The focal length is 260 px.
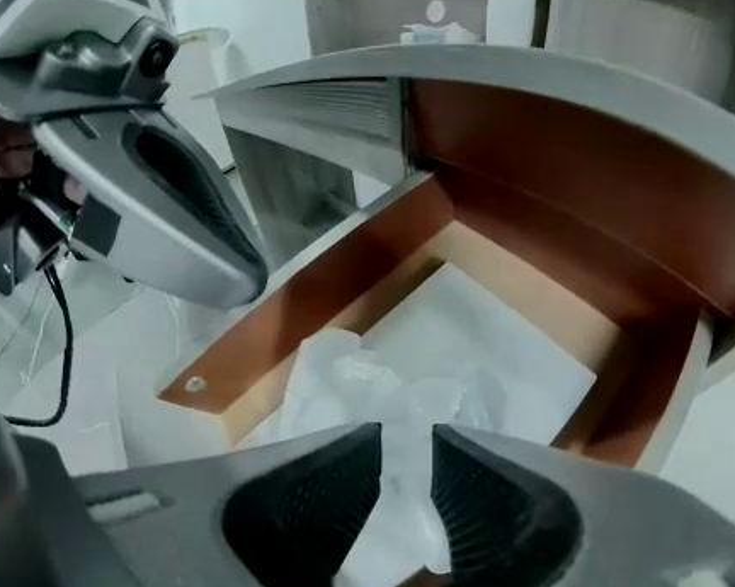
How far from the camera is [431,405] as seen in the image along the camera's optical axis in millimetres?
126

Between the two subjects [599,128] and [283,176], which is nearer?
[599,128]

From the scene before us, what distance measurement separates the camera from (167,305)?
0.82 metres

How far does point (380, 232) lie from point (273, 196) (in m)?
0.68

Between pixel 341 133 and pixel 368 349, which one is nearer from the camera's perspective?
pixel 368 349

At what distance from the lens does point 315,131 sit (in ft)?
0.72

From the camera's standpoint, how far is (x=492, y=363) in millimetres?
125

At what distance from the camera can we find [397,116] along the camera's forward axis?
136 mm

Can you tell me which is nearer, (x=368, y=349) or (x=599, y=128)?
(x=599, y=128)

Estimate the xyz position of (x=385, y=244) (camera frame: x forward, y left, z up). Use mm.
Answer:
(168, -11, 33)

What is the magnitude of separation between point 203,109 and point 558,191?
5.504 ft

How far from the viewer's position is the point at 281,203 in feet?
2.49

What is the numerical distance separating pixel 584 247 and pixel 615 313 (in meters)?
0.05

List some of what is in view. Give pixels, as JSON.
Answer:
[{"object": "open brown drawer", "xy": [654, 381]}]

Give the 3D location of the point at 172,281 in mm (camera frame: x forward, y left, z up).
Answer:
(88, 73, 5)

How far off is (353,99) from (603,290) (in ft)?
0.68

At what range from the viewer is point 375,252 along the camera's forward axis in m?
0.17

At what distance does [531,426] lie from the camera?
0.10m
